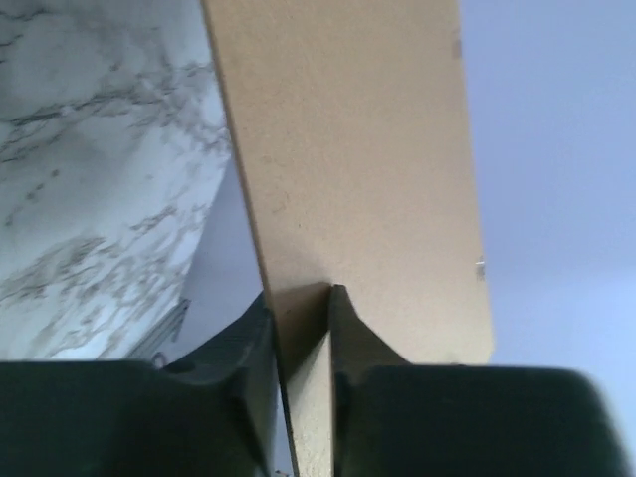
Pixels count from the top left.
(1) I need to know which of the point at (x=180, y=300) and the point at (x=353, y=260) is farther from the camera.
Solution: The point at (x=180, y=300).
(2) For this image, determine the depth of the point at (x=510, y=23).
Solution: 0.548 meters.
(3) Need the farther of the point at (x=88, y=138) and the point at (x=130, y=310) from the camera.
Solution: The point at (x=130, y=310).
(4) From where this photo was taken, how far away is the point at (x=241, y=33)?
Solution: 0.105 meters.
(5) Along the viewing direction, how far away is the point at (x=213, y=230)?
Solution: 0.640 meters.
